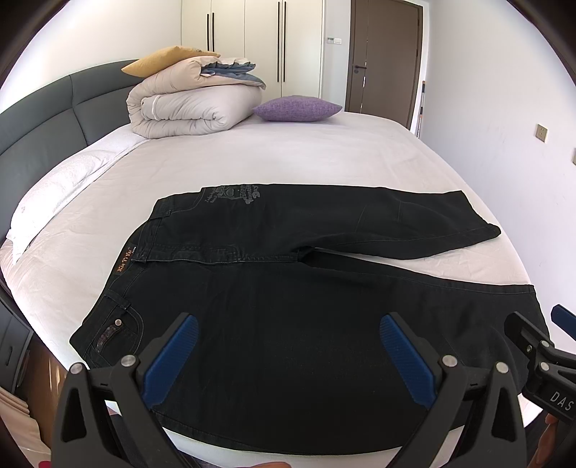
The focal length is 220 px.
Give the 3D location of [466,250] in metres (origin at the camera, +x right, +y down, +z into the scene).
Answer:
(0.380, 0.005, 0.365)

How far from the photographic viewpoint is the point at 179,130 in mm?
1061

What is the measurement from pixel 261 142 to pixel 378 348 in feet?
2.78

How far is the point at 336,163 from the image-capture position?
67.1 centimetres

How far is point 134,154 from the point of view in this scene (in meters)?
0.93

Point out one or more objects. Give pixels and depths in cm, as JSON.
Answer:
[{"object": "pants", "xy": [288, 287], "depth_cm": 31.1}, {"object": "bed", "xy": [324, 158], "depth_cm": 69.9}]

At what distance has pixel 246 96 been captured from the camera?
1140 mm

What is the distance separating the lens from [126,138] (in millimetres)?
1073

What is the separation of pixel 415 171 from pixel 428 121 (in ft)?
9.08

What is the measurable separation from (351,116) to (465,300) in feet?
5.06

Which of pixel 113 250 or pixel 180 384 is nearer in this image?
pixel 180 384

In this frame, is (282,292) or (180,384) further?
(282,292)

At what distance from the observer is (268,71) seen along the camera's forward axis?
213.3 cm

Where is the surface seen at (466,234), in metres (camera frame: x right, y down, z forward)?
(0.413, -0.032, 0.392)

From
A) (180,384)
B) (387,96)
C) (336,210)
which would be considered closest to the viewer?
(180,384)

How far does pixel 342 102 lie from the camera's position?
2.80 meters

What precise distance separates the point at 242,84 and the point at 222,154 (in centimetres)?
81.3

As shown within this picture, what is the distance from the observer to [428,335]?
0.795 feet
